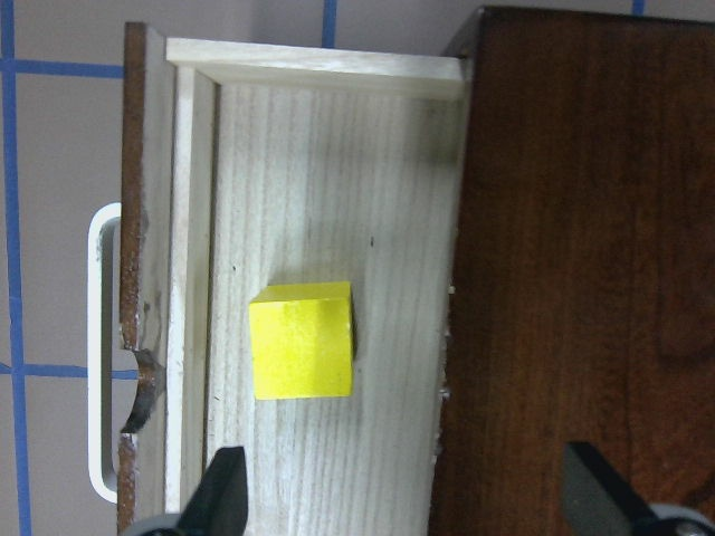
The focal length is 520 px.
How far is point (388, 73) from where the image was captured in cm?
23.5

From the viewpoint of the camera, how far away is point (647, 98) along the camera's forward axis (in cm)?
20.6

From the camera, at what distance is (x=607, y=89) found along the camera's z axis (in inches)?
8.05

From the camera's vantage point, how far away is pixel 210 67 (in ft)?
0.80

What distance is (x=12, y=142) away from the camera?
40.1 centimetres

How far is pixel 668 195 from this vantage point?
0.21 metres

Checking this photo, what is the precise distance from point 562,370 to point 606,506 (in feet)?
0.35

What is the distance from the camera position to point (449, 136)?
288 millimetres

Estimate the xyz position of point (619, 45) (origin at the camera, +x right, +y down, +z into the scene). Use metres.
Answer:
(0.101, -0.088, 0.202)

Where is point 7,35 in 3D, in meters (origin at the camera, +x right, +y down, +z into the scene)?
(-0.267, -0.178, 0.389)

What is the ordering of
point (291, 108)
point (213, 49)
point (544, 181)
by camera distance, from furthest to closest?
point (291, 108) > point (213, 49) > point (544, 181)

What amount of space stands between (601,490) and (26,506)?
49.8 centimetres

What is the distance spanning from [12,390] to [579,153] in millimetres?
461

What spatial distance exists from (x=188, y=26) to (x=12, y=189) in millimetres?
188

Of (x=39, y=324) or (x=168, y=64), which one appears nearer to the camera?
(x=168, y=64)

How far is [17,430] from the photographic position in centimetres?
43.5

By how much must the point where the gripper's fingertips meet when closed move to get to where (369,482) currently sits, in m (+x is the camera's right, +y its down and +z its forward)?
(-0.007, 0.074, 0.161)

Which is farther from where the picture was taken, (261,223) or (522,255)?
(261,223)

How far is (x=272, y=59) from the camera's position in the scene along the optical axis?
23.4 centimetres

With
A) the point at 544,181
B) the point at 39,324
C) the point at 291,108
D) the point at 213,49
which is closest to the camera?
the point at 544,181

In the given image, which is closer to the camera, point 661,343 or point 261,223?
point 661,343

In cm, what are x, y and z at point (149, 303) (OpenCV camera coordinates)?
(-9.8, 1.5, 24.1)

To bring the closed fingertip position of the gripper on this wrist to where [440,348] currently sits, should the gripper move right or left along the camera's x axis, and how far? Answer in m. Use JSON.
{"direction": "right", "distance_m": 0.022}

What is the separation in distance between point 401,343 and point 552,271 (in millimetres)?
116

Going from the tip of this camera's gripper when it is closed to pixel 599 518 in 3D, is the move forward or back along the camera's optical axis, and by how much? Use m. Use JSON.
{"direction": "back", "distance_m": 0.039}

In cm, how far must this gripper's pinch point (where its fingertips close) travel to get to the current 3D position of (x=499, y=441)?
8.1

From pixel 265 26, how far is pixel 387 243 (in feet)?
0.71
